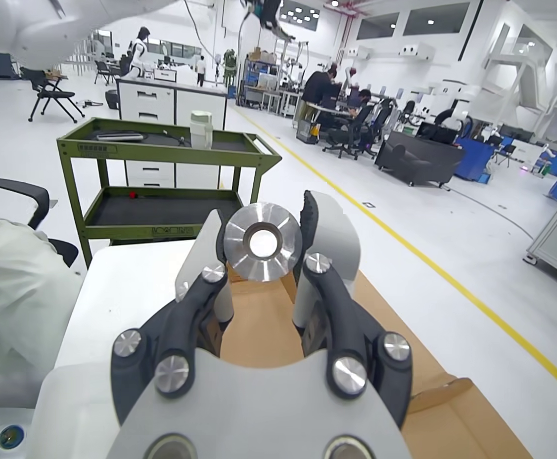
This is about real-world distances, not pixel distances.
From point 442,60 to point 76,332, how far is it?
7.23m

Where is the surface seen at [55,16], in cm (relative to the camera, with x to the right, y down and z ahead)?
(-35.6, -33.8, 30.6)

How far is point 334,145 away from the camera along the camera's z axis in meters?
4.17

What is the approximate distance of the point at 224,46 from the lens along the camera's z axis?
18.005ft

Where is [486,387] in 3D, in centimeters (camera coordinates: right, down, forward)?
(96.0, 73.5, 106.5)

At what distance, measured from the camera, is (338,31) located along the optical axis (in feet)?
19.44

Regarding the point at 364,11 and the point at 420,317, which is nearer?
the point at 420,317

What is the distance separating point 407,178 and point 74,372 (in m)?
3.92

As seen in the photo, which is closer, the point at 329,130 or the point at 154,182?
the point at 154,182

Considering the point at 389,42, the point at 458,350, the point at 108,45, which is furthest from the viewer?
the point at 389,42

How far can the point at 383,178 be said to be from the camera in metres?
3.44

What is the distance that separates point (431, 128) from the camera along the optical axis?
10.359 ft

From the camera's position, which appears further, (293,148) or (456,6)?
(456,6)

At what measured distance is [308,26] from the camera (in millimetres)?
5656

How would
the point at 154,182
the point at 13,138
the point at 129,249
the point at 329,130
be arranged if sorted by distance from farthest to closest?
the point at 329,130 > the point at 13,138 > the point at 154,182 > the point at 129,249

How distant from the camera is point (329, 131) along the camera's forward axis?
160.01 inches

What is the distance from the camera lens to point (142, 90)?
53.90 inches

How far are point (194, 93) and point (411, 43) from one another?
21.184 feet

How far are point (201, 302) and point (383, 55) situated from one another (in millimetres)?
7827

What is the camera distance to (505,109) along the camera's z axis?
4.91 m

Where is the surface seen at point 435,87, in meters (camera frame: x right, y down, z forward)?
(2.281, -2.064, 3.216)

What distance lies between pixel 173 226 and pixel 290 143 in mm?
3535

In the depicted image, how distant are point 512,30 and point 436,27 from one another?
151.5 centimetres
